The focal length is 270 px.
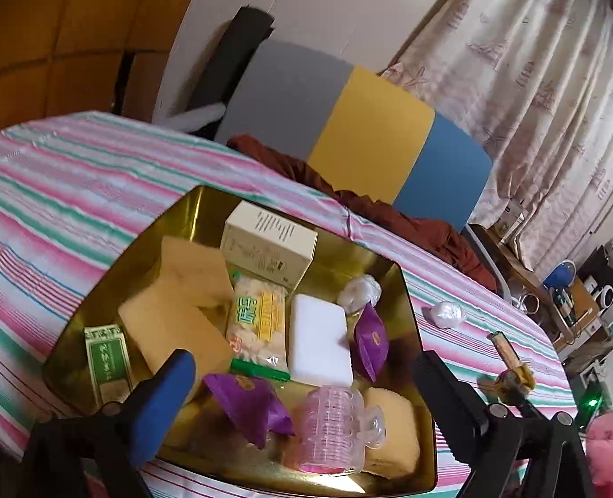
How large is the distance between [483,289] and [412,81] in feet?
3.11

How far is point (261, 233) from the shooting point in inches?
10.81

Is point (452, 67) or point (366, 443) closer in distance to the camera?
point (366, 443)

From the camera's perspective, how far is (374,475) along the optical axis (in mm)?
160

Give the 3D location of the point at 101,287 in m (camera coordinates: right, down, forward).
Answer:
(-0.147, 0.024, 0.153)

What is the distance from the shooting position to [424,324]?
0.36 metres

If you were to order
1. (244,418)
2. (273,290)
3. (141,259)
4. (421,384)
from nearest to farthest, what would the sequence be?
(421,384) < (244,418) < (141,259) < (273,290)

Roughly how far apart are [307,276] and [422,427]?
0.704 feet

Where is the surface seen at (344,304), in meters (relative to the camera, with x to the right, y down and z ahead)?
(0.043, 0.062, 0.295)

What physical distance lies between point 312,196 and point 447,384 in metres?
0.46

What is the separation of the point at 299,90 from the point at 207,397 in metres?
1.01

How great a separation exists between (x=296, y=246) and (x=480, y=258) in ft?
3.15

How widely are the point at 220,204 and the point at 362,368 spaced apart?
0.25 metres

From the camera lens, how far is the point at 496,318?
1.681 ft

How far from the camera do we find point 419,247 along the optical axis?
0.58 meters

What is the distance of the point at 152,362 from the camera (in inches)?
5.37

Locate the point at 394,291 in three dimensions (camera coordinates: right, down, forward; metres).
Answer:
(0.108, 0.051, 0.320)

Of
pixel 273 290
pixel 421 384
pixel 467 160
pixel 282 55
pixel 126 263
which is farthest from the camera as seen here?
pixel 467 160

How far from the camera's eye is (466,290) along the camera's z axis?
53.9 centimetres

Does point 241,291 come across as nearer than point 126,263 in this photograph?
No

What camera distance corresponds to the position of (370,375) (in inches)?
9.45

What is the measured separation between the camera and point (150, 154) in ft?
1.37

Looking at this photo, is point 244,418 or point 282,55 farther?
point 282,55
